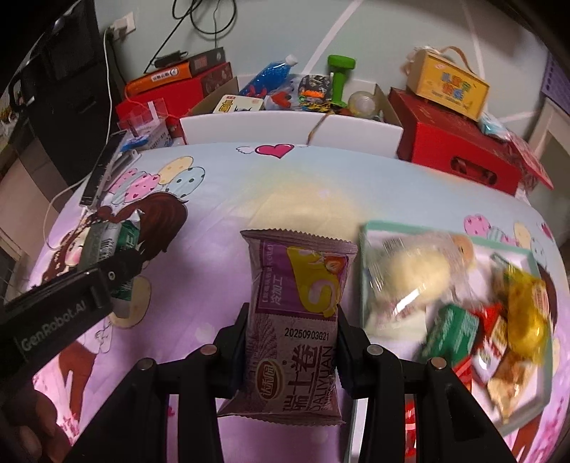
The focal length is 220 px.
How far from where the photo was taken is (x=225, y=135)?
1.148 feet

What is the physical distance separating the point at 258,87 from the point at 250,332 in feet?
1.908

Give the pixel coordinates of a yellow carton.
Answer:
[447,84]

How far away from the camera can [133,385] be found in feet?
0.167

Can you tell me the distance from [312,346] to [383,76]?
2.182 feet

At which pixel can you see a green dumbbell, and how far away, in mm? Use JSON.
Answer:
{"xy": [338, 77], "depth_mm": 422}

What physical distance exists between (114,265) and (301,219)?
0.608 ft

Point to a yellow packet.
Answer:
(527, 321)

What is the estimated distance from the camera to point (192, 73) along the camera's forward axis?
35.1 cm

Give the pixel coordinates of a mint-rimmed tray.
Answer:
[488, 243]

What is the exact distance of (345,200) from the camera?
250 mm

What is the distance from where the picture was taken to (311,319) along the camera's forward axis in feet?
0.287

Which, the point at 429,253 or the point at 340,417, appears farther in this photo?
the point at 429,253

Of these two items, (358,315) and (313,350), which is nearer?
(313,350)

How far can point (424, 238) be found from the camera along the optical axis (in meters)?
0.149

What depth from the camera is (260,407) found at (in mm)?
74

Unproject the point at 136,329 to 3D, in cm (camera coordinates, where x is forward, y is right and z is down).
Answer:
(17.1, -15.3, 7.9)

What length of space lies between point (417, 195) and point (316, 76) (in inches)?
16.74

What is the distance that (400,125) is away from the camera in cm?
29.8

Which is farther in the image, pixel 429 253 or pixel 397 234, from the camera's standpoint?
pixel 397 234

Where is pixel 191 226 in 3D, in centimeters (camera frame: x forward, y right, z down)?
(23.6, -11.3, -2.9)

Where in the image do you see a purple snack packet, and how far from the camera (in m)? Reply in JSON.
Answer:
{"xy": [298, 313], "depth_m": 0.088}

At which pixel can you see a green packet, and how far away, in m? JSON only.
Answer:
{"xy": [451, 337], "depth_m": 0.137}
